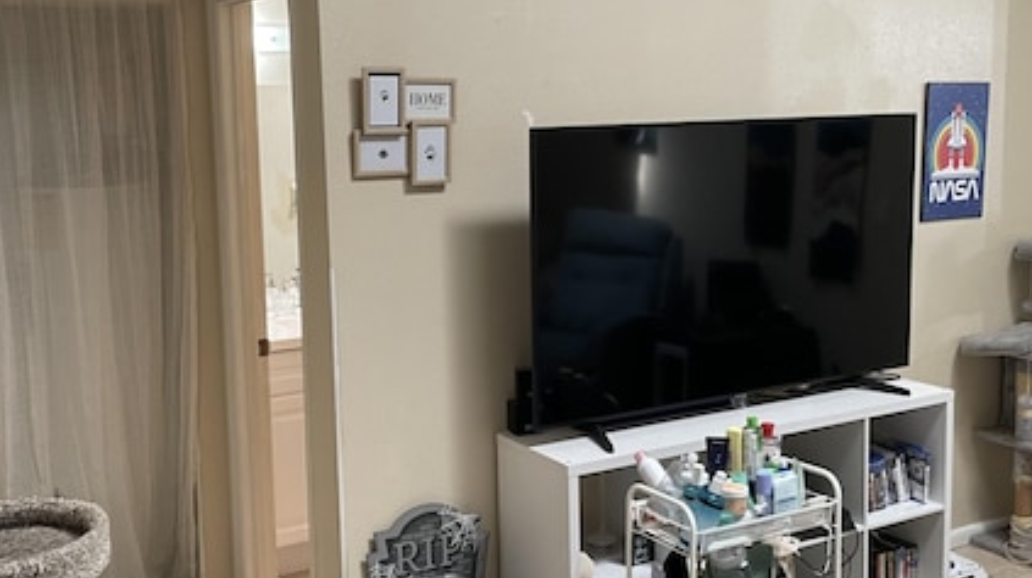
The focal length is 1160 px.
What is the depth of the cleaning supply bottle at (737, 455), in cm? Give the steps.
Opposite edges: (736, 426), (736, 477)
True size ≈ 12.1 cm
Apparent size = 477 - 426 = 51 px
Distance from the camera = focal length × true size / apparent size = 1160 × 12.1 / 51 = 275.2 cm
